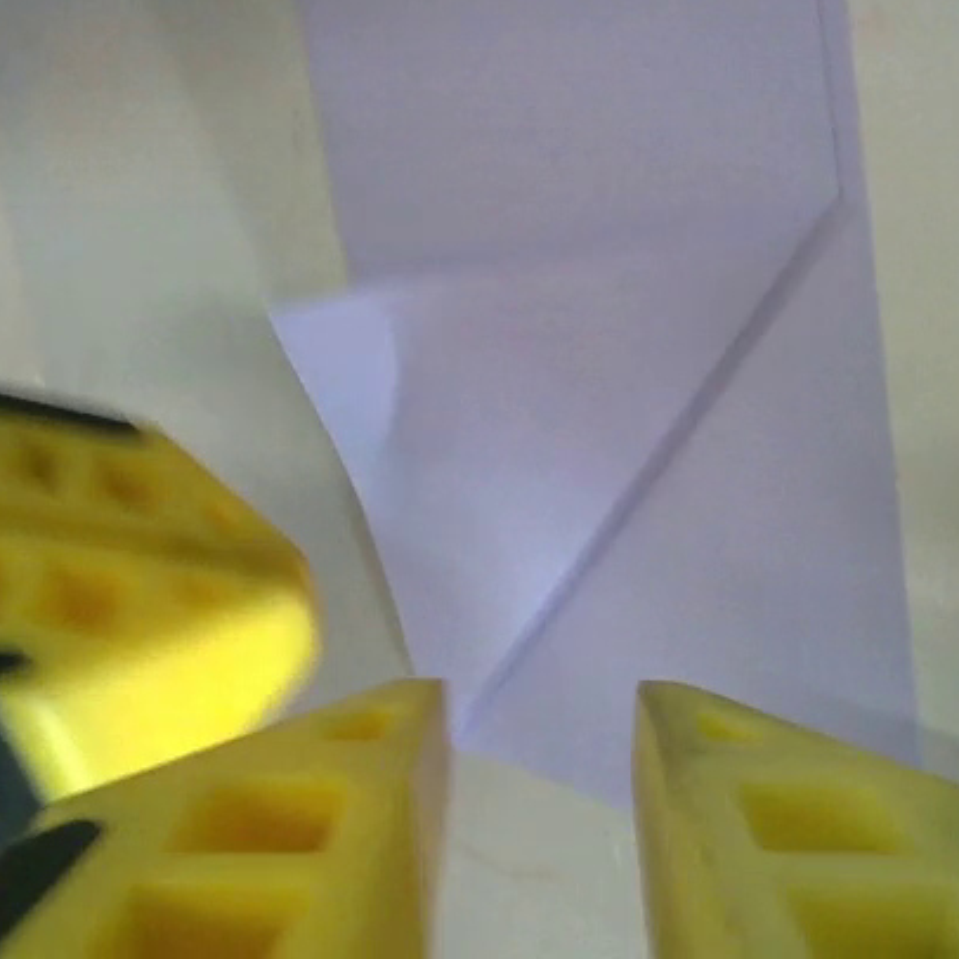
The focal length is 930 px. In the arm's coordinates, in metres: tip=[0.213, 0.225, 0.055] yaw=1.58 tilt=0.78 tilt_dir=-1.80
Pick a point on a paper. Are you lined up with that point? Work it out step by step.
Paper: pixel (596, 379)
Going straight down, the gripper lands at: (773, 572)
Error right in the image: about -0.032 m
Error up in the image: about 0.020 m
Image right, in the arm's axes = (cos(yaw), sin(yaw)) = (cos(1.58), sin(1.58)) = (-0.009, 1.000)
Image up, in the arm's axes = (-sin(yaw), cos(yaw)) = (-1.000, -0.009)
Move = error right * image right + error up * image up = -0.032 * (-0.009, 1.000) + 0.020 * (-1.000, -0.009) = (-0.020, -0.032) m
New position = tip + move = (0.213, 0.225) + (-0.020, -0.032) = (0.193, 0.193) m
Distance to move = sqrt((-0.020)^2 + (-0.032)^2) = 0.038 m
Lined up (within 0.02 m)? 0.038 >= 0.02, so no
